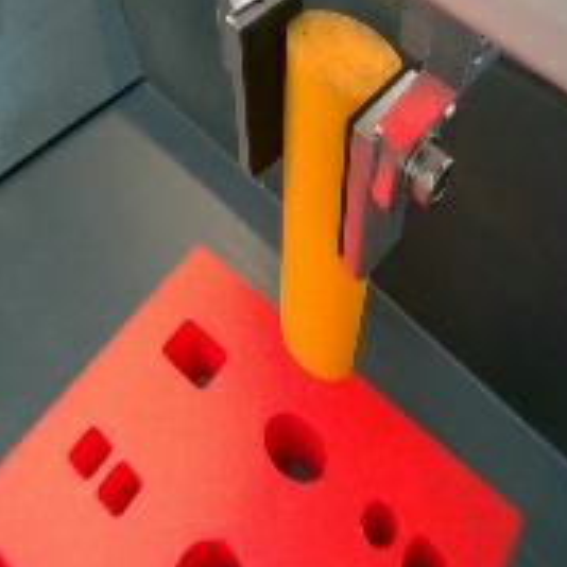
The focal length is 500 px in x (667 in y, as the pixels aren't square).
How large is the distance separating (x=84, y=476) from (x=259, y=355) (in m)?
0.112

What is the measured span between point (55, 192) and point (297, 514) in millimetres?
317

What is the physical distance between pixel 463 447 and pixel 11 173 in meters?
0.419

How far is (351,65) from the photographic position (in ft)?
0.446

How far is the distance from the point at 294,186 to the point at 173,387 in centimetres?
16.1

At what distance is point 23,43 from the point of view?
462mm

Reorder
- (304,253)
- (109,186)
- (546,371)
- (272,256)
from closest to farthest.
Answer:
1. (304,253)
2. (546,371)
3. (272,256)
4. (109,186)

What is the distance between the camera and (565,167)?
260 millimetres

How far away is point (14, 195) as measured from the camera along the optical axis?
1.449ft

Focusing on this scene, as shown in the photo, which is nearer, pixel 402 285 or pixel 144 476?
pixel 144 476

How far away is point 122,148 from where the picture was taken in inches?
18.35

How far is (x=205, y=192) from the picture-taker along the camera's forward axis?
43.4cm

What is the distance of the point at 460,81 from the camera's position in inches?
4.15

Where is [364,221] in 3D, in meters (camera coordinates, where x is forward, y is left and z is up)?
(0.130, -0.021, 0.012)

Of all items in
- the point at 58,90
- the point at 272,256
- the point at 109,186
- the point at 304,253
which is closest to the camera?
the point at 304,253

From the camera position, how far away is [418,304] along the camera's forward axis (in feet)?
1.173

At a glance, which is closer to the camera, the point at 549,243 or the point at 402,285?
the point at 549,243

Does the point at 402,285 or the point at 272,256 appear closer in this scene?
the point at 402,285

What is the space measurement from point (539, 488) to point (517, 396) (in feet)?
0.147

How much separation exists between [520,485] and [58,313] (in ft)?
1.103

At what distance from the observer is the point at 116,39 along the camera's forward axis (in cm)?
50.0

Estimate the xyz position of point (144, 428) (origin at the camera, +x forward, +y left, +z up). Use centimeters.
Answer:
(27.8, 7.7, -6.1)

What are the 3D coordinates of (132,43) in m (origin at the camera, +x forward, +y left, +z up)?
(0.507, 0.153, 0.183)
